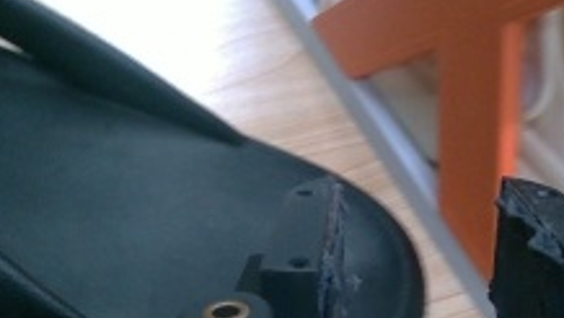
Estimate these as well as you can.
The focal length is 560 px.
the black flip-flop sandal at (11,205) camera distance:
16.8 cm
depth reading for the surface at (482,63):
16.6 cm
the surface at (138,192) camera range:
17.5 cm
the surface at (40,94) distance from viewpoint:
19.0 cm
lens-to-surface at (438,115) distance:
18.8 cm
